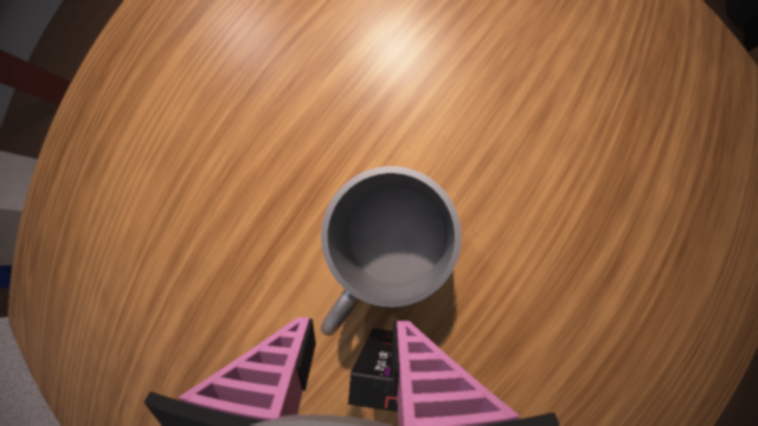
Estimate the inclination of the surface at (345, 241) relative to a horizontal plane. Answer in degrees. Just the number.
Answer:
88
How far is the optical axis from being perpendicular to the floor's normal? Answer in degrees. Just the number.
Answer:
82
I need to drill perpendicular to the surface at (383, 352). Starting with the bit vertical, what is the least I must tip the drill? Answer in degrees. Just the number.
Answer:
90
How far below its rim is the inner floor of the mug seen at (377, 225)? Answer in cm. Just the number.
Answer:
5.3
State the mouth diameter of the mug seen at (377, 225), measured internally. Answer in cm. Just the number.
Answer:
6.6
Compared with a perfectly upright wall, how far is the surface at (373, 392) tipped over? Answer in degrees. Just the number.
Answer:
90
